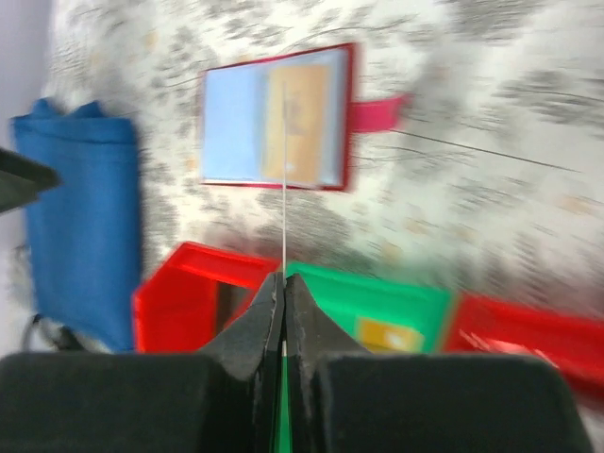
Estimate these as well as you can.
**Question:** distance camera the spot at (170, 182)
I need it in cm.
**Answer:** 41.8

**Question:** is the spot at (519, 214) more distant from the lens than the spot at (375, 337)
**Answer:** No.

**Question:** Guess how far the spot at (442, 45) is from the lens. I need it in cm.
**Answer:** 25.5

